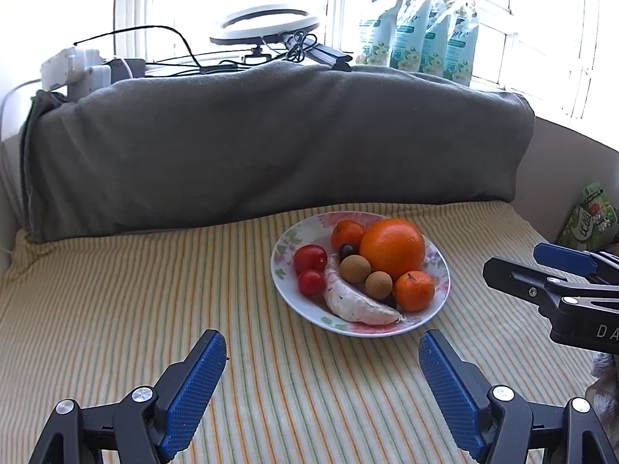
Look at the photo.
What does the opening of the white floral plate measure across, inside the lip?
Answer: Around 6 in.
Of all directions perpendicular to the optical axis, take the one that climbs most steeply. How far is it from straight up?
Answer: Around 35 deg.
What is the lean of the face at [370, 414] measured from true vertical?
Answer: Around 90 deg.
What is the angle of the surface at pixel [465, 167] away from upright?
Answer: Around 6 deg.
